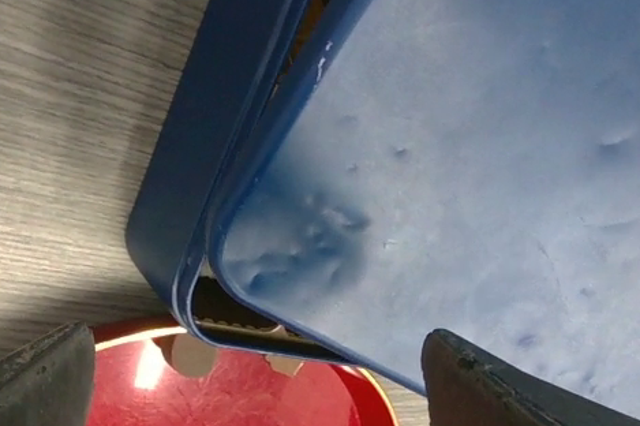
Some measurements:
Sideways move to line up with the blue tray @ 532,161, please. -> right 76 mm
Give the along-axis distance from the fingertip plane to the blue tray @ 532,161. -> 43 mm
